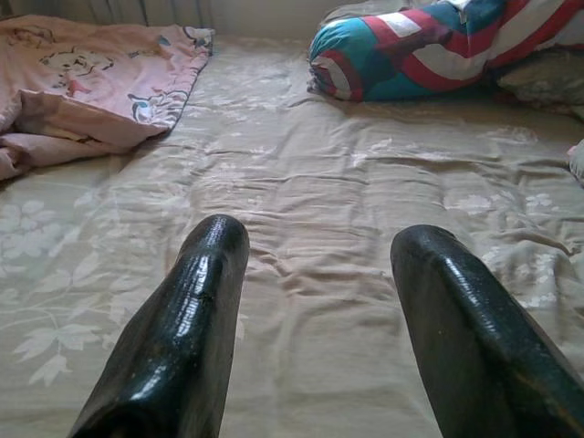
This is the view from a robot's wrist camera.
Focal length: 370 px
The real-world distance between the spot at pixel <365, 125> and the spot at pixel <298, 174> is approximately 10.4 in.
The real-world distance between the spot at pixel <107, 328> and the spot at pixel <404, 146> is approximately 24.9 in.
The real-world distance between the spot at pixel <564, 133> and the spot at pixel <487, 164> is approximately 11.0 in.
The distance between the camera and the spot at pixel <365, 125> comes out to 32.6 in.
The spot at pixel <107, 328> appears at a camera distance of 15.3 in.
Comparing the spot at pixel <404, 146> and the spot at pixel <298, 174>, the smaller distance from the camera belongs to the spot at pixel <298, 174>.
